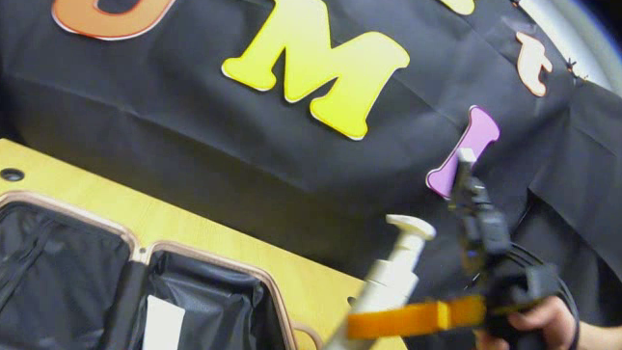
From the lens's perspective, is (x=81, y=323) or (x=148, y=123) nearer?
(x=81, y=323)

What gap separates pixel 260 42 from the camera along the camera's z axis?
0.543 m

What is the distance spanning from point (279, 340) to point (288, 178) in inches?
15.32

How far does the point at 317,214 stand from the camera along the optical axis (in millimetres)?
709

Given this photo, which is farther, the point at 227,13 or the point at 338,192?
the point at 338,192

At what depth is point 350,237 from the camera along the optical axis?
76.1 cm

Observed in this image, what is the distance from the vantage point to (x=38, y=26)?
36.4 centimetres

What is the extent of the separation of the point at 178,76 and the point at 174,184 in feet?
0.834

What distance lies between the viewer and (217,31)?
0.508 m

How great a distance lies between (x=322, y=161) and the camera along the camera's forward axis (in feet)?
2.174

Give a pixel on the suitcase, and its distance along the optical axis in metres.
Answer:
[32,305], 0.167 metres

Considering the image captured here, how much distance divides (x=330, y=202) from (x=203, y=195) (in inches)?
11.27

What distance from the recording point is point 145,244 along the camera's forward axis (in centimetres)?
43.5

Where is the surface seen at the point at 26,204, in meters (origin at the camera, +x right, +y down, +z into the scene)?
(-0.367, 0.026, 0.271)

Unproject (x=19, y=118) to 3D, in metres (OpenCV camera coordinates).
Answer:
(-0.578, -0.180, 0.414)

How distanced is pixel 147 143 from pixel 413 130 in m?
0.590

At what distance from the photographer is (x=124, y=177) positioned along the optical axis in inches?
21.47

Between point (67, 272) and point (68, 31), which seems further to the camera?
point (68, 31)
